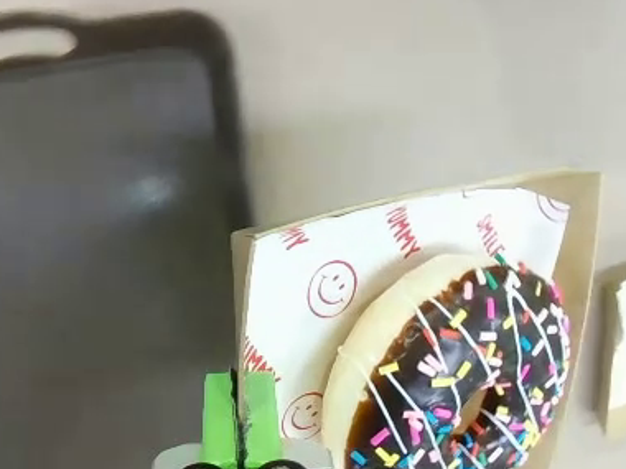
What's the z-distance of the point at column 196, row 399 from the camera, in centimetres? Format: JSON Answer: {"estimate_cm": 41.1}
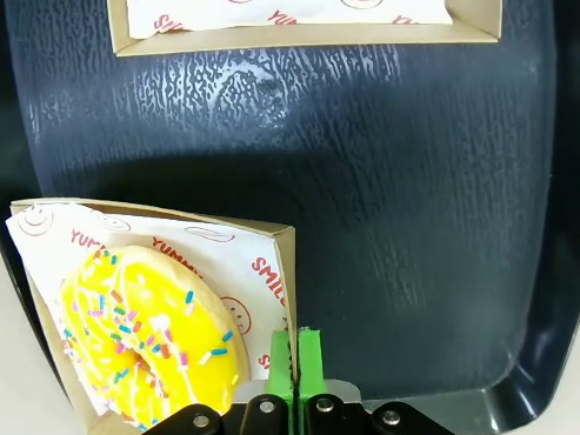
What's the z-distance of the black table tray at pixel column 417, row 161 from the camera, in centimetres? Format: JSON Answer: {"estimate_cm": 17.6}
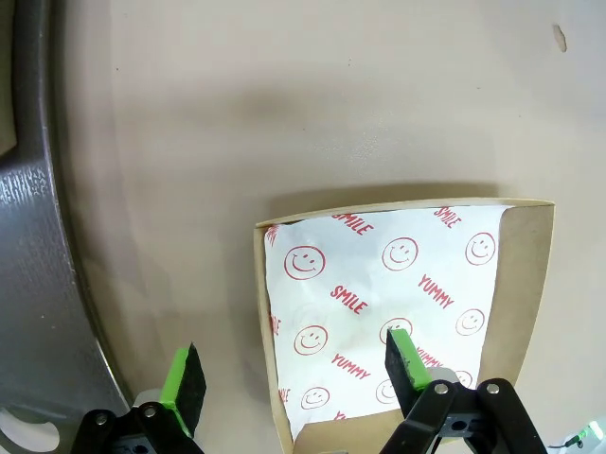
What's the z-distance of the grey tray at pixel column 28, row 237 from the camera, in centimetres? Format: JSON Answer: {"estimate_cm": 14.6}
